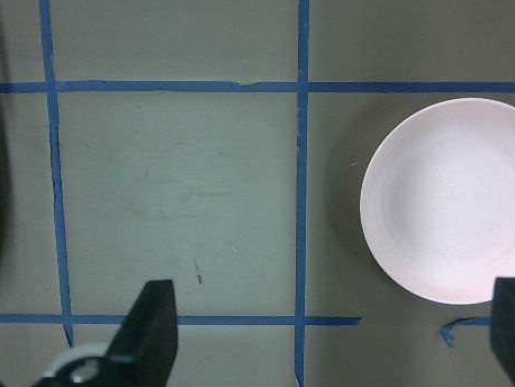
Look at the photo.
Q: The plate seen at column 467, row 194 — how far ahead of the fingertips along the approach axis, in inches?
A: That'd be 13.7 in.
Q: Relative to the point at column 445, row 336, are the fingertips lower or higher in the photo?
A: The fingertips are higher in the photo.
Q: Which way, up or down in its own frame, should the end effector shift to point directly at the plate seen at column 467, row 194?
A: The gripper should go down.
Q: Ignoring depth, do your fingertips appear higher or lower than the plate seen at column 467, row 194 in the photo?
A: The fingertips are lower in the photo.
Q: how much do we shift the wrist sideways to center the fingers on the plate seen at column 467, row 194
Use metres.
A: Approximately 0.147 m to the right.
